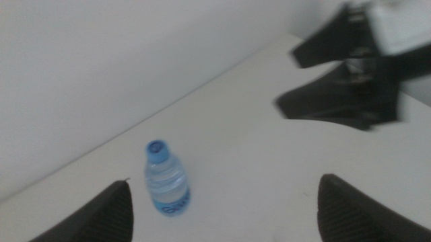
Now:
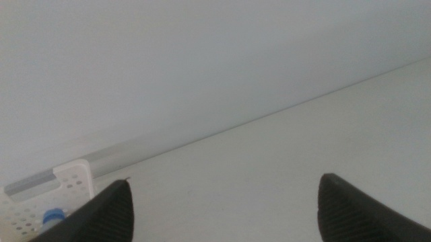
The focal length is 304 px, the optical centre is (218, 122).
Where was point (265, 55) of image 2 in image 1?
[126, 67]
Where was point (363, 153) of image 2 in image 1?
[240, 145]
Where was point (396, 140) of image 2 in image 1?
[265, 126]
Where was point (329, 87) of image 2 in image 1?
[202, 85]
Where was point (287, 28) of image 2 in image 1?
[141, 37]
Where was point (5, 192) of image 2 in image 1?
out of view
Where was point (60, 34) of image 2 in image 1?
out of view
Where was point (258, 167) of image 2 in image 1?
[144, 183]
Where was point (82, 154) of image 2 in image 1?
out of view
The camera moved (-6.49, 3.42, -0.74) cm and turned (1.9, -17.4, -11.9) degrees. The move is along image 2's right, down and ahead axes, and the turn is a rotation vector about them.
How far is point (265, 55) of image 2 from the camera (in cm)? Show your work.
Same point in image 1: (126, 67)
Lens distortion: small
With the camera's turn undone = (126, 67) rotated by (-1.9, 17.4, 11.9) degrees = (232, 72)
Shift in x = 232 - 265 = -33 px
Pixels from centre = 232 - 218 = 14 px
Depth = (focal length * move right - pixels from centre * move ahead) / shift = (304 * (-6.49) - 14 * (-0.74)) / (-33) = (-1972.96 - (-10.36)) / (-33) = -1962.6 / (-33) = 59.5 cm
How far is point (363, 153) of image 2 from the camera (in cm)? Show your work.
Same point in image 1: (240, 145)
Lens distortion: small
With the camera's turn undone = (240, 145) rotated by (-1.9, 17.4, 11.9) degrees = (331, 172)
Shift in x = 331 - 363 = -32 px
Pixels from centre = 331 - 218 = 113 px
Depth = (focal length * move right - pixels from centre * move ahead) / shift = (304 * (-6.49) - 113 * (-0.74)) / (-32) = (-1972.96 - (-83.62)) / (-32) = -1889.34 / (-32) = 59.0 cm
